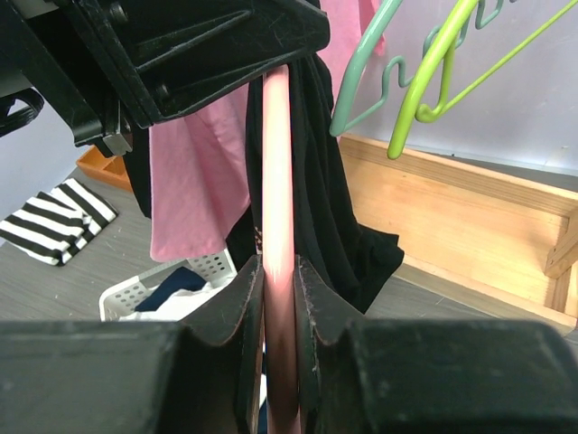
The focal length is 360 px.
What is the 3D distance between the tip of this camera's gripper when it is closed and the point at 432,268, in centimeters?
43.8

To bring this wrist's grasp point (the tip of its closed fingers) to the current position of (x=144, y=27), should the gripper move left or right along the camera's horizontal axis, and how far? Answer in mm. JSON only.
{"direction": "left", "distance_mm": 46}

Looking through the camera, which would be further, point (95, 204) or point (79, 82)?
point (95, 204)

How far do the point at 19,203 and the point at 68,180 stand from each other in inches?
4.40

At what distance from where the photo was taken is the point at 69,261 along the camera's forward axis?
0.699 metres

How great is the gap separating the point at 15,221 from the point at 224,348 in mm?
911

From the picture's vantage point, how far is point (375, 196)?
676 millimetres

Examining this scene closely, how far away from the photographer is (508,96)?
61.1cm

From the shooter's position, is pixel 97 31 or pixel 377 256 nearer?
pixel 97 31

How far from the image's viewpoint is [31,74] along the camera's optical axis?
9.9 centimetres

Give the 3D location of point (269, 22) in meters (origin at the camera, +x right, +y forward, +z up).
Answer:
(-0.006, 0.133, 0.075)

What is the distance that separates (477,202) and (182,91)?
62.8cm

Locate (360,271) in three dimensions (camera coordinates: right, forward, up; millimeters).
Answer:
(118, 545, -78)

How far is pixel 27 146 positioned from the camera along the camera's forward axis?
2.613 ft

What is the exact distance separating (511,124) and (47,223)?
3.091 feet

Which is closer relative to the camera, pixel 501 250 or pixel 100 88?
pixel 100 88

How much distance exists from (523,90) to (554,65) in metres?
0.054

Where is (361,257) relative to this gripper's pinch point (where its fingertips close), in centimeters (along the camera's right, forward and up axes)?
(12.0, 39.2, -3.7)

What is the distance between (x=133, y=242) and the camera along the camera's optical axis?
703 mm

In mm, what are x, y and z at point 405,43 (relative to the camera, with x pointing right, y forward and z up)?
(211, 610, 307)

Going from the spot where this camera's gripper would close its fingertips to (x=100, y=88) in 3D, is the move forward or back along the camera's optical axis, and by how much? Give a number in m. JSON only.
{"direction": "back", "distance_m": 0.029}

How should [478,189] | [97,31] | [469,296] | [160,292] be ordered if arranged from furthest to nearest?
[478,189] > [160,292] > [469,296] > [97,31]

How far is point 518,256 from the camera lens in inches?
22.21

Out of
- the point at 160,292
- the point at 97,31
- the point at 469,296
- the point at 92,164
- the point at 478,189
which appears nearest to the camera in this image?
the point at 97,31

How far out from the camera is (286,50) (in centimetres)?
14.4

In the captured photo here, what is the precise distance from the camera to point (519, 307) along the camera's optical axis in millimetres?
473

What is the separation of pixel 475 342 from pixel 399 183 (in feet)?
2.265
